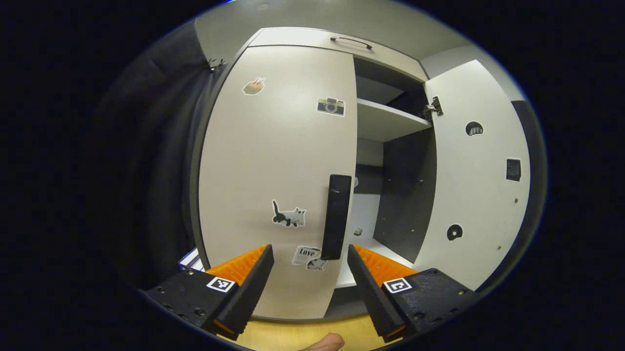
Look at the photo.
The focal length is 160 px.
Of the point at (369, 160) and the black vertical handle at (337, 217), which lies nearer to the camera?
Answer: the black vertical handle at (337, 217)
How far into the scene is the point at (282, 130), counting from the camera?
Answer: about 220 millimetres
Distance from the point at (241, 133) to the black vertical handle at (337, 217)?
Answer: about 195 millimetres
In this image, which is closer: the point at (324, 159) or the point at (410, 162)?
Answer: the point at (324, 159)
what is distance of the point at (229, 237) to the camera
Answer: about 210 millimetres
What's the distance to the point at (388, 96) from the camera position?
Answer: about 440 millimetres
Determine the distance from the point at (388, 96) to the point at (282, 130).
Answer: about 464 millimetres
Estimate how far from the lens the point at (241, 133) is.
Answer: about 210 millimetres
